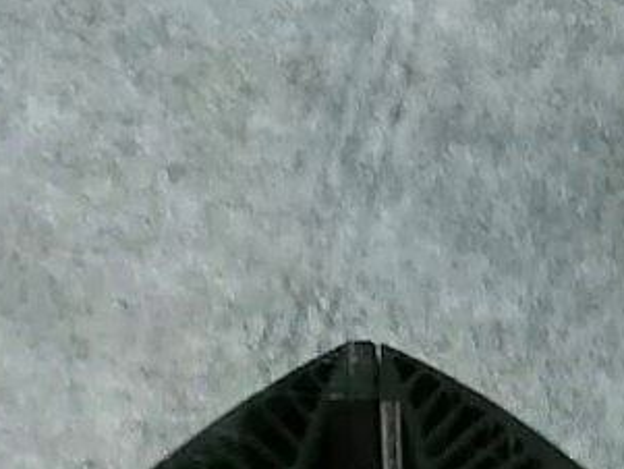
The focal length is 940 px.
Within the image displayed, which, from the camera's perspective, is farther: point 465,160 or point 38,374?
point 38,374

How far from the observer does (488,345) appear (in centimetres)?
20.1

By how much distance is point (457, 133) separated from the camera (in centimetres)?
19.4

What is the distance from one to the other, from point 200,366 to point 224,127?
0.05 m

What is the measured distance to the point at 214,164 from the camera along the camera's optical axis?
207 millimetres

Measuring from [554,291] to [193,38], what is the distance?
9.3 centimetres

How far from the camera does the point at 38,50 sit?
20.9 cm

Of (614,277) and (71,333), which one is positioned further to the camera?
(71,333)

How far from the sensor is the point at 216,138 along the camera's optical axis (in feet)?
0.67

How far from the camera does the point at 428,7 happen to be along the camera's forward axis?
0.19 meters

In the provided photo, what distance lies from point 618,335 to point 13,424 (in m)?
0.14

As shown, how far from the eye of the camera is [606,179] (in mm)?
190

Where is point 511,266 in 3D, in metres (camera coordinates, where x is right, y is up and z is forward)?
(0.042, -0.007, 0.196)

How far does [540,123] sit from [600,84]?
1.4 centimetres

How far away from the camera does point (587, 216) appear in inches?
7.55

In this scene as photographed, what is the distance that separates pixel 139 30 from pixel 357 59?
0.05 metres

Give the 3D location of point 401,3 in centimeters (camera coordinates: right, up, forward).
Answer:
(1.8, 4.8, 19.2)

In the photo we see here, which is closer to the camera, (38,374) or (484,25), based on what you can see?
(484,25)

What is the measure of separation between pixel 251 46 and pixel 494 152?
56mm

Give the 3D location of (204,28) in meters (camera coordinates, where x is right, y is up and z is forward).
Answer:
(-0.022, 0.043, 0.201)

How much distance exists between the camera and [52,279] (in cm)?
21.9
